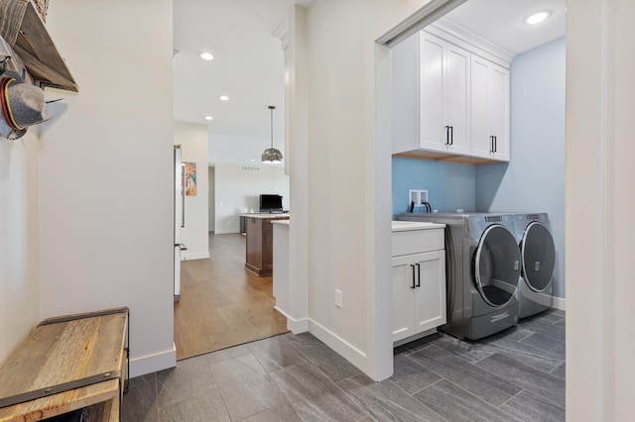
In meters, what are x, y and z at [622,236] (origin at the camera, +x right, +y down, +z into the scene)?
(0.87, 0.07, 0.83)

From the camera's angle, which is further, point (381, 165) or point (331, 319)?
point (331, 319)

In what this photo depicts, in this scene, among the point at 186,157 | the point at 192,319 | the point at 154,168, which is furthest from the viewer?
the point at 186,157

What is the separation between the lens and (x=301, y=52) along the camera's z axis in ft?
7.79

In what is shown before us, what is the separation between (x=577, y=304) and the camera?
901 mm

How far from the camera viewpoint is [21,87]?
102 centimetres

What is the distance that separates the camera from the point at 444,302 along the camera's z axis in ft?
7.43

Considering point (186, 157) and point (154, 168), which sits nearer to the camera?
point (154, 168)

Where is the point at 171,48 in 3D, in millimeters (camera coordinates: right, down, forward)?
(-913, -1018, 1817)

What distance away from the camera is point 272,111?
5.00 meters

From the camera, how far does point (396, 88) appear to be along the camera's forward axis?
2412mm

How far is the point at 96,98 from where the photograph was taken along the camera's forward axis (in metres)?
1.65

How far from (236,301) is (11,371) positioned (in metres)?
2.15

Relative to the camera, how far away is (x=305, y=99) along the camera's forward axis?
235cm

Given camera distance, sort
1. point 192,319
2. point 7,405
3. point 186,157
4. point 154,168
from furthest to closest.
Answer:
point 186,157
point 192,319
point 154,168
point 7,405

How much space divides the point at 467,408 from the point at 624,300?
0.99 metres

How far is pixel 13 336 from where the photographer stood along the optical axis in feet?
4.00

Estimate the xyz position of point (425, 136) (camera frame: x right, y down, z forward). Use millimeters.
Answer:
(884, -615, 2393)

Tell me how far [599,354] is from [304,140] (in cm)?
201

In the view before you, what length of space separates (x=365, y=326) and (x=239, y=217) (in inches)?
384

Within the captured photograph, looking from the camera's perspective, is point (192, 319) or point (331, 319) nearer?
point (331, 319)

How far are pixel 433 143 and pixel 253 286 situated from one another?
270 centimetres

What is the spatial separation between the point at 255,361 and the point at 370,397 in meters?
0.80
